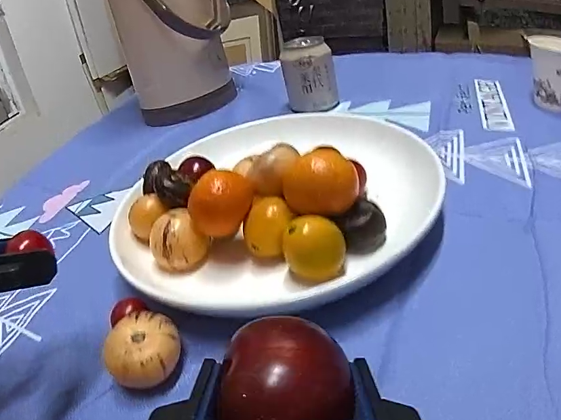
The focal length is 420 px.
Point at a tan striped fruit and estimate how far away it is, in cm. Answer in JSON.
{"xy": [143, 350], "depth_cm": 21.5}
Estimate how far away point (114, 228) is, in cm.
30.3
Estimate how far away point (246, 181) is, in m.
0.266
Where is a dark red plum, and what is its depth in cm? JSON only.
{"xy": [285, 385], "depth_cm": 10.1}
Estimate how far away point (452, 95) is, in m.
0.475
